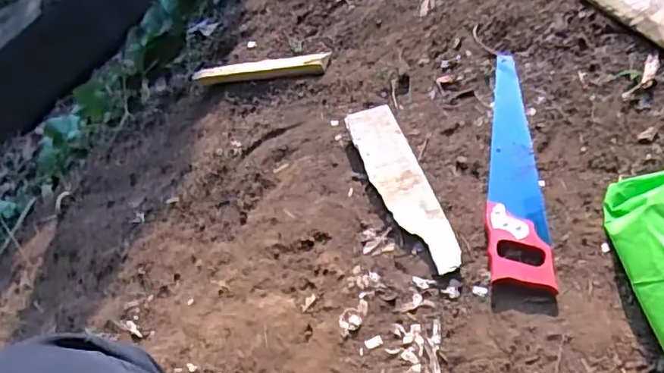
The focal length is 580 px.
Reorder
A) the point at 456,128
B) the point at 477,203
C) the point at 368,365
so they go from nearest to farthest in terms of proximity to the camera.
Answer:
the point at 368,365
the point at 477,203
the point at 456,128

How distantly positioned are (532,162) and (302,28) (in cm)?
67.6

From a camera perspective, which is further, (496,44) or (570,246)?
(496,44)

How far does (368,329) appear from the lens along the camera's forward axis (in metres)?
0.85

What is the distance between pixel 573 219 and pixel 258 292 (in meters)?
0.50

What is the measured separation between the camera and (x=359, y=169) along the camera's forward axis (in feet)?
3.33

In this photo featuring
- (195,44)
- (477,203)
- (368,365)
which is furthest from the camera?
(195,44)

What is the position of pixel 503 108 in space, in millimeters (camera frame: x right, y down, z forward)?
(304, -139, 1029)

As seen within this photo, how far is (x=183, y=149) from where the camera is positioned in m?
1.30

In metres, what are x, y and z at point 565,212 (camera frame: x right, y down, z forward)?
(0.358, 0.040, 0.894)

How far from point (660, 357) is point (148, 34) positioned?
2.53 metres

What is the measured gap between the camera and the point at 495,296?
2.736 ft

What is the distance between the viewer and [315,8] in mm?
1409

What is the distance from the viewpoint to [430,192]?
3.073 feet

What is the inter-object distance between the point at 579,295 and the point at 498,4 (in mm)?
652

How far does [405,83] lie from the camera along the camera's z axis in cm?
112.8

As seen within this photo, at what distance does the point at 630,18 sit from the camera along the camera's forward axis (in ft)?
3.55

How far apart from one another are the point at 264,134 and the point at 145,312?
0.41m

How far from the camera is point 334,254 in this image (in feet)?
3.06

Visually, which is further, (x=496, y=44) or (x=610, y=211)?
(x=496, y=44)

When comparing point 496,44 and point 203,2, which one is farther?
point 203,2

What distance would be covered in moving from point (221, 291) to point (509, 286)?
0.46 metres

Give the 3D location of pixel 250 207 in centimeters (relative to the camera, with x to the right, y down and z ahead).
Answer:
(-14.9, 3.8, 106.5)
